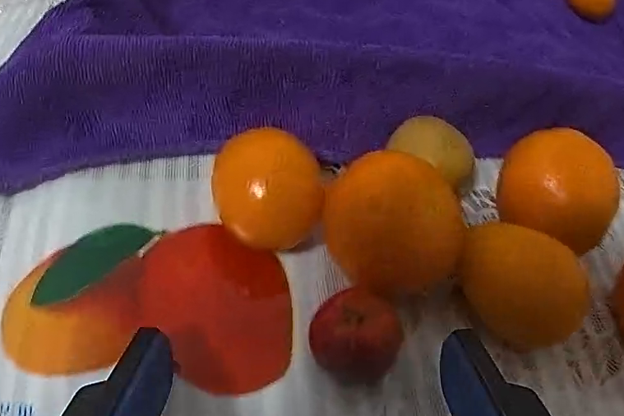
Q1. Does a 1 cm opening suffice to grasp the small red fruit across its width? Return a boolean.
A1. False

Q2. What's the distance from my viewpoint to the small red fruit in centimeters? Round it.
A2. 12 cm

